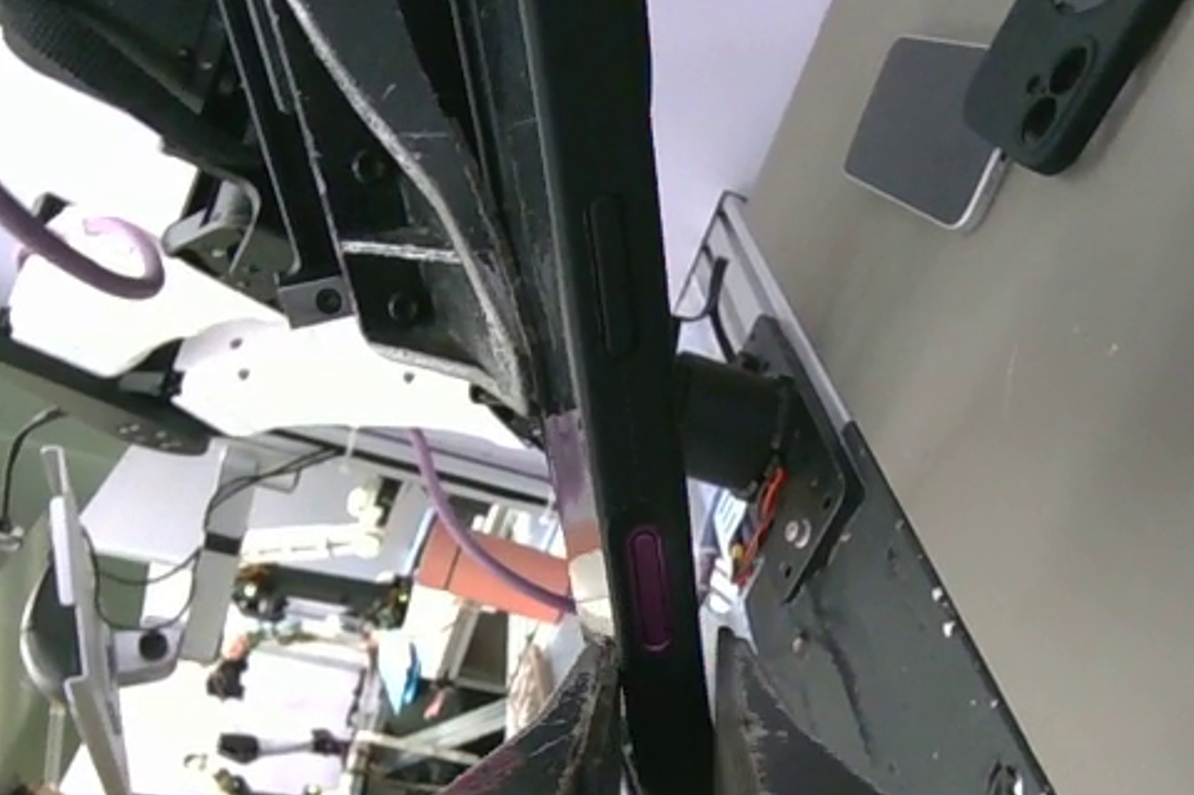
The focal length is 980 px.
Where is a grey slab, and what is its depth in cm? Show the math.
Location: (921, 130)
Edge pixels: (906, 206), (972, 45)
Size in the image = √((972 − 906)² + (206 − 45)²) = 174 px
Physical size ≈ 7.1 cm
Depth = focal length × physical size / size in the image = 980 × 7.1 / 174 = 40.0 cm
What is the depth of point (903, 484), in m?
0.40
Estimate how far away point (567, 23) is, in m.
0.10
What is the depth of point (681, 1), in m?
0.66
